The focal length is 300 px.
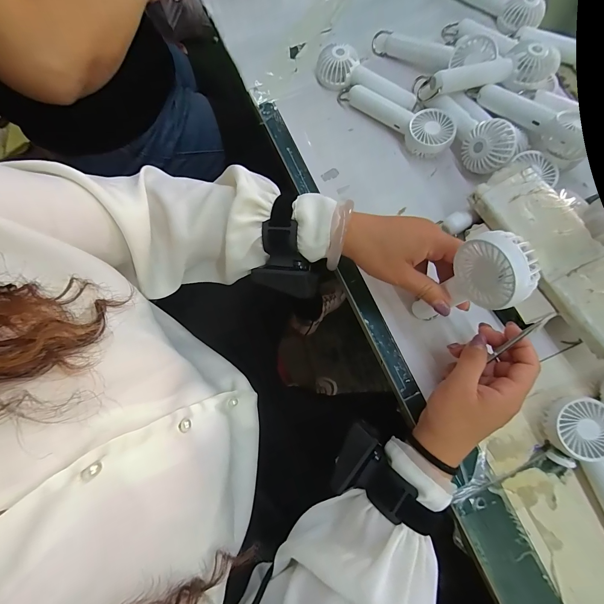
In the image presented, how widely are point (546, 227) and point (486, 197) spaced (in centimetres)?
6.7

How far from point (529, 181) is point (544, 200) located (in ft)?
0.085

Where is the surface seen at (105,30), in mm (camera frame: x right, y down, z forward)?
(-212, -293, 329)

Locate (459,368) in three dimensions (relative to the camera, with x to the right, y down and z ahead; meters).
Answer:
(0.143, 0.060, 0.276)

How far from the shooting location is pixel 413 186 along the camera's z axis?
0.396 m

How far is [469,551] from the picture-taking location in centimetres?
29.5

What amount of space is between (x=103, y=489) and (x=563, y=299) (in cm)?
41.3

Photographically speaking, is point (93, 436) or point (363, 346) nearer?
point (93, 436)

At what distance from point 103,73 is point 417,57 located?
1.335ft

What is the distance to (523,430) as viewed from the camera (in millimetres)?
315

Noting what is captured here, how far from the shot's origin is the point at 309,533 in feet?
0.941

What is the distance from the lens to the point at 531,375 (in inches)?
10.43

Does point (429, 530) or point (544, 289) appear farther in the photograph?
point (544, 289)

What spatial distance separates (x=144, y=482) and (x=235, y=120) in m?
0.682

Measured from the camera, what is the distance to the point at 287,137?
1.364 ft

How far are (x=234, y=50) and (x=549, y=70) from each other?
428 mm

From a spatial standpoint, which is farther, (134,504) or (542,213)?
(542,213)

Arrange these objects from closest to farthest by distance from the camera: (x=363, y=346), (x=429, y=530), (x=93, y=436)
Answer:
(x=93, y=436), (x=429, y=530), (x=363, y=346)

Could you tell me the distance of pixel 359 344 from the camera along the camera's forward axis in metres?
1.051

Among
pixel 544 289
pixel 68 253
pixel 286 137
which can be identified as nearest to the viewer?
pixel 68 253

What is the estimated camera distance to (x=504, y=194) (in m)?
0.327

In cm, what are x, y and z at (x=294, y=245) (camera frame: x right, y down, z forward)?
(-0.7, -5.5, 29.7)

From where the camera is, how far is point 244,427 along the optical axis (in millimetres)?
325
